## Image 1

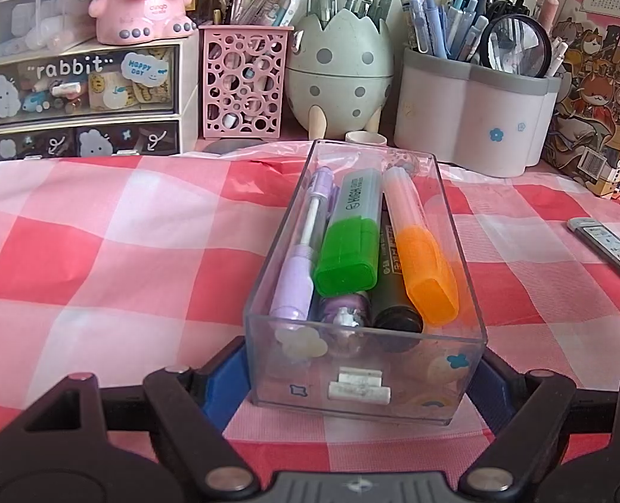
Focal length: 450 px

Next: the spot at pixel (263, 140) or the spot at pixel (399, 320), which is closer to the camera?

the spot at pixel (399, 320)

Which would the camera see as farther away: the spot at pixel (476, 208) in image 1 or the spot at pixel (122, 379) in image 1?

the spot at pixel (476, 208) in image 1

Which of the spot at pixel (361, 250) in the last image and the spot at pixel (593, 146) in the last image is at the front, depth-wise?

the spot at pixel (361, 250) in the last image

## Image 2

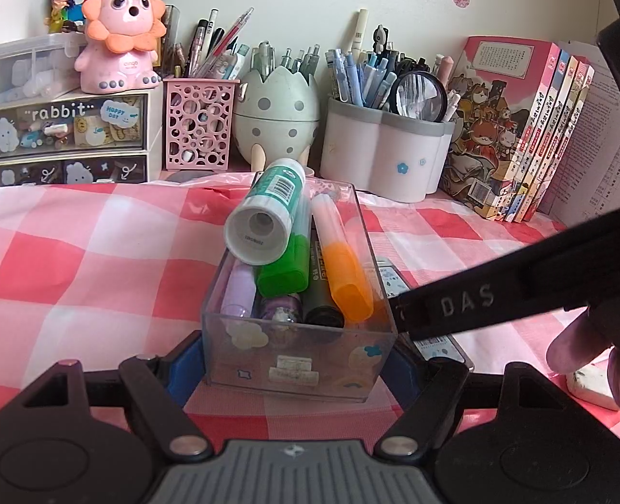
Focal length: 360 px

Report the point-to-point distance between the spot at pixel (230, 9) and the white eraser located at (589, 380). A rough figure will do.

466mm

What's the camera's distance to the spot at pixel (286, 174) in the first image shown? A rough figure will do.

297mm

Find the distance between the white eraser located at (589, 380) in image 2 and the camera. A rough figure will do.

158mm

